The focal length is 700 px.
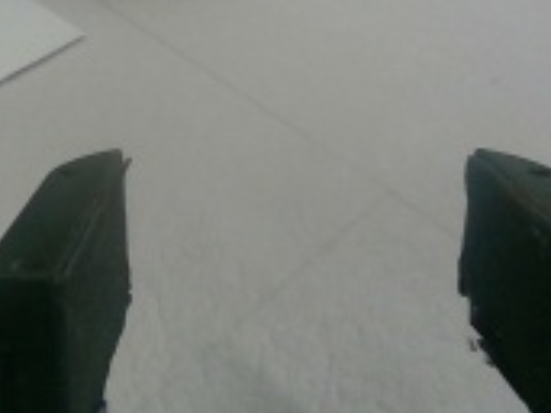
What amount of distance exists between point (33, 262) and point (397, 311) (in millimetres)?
107

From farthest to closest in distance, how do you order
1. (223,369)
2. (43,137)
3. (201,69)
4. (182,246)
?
(201,69)
(43,137)
(182,246)
(223,369)

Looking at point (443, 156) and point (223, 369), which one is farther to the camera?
point (443, 156)

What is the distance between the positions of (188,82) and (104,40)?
0.118 feet

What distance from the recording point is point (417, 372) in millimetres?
153

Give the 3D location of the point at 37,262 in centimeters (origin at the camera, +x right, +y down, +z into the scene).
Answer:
(-2.5, 0.6, 7.2)

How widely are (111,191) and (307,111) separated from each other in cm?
12.2

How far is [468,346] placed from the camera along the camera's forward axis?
158mm

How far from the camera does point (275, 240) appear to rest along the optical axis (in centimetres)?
17.5

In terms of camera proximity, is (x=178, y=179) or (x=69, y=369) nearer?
(x=69, y=369)

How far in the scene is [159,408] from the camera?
0.146 m

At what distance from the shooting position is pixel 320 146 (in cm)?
19.7

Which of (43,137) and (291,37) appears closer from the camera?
(43,137)

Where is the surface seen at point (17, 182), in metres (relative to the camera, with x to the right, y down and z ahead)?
(-0.069, -0.007, 0.184)

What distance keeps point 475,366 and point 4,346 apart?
0.112 metres

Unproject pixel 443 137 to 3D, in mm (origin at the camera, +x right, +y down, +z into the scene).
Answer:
(47, -20, 201)

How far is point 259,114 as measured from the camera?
0.204m

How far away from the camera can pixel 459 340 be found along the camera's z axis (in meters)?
0.159

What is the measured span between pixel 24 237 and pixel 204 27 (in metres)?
0.168

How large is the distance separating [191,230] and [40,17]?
10.8 cm

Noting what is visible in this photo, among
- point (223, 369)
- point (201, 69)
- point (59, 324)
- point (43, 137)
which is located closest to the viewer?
point (59, 324)

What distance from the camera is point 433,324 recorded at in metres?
0.161

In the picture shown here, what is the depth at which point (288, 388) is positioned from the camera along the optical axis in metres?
0.150
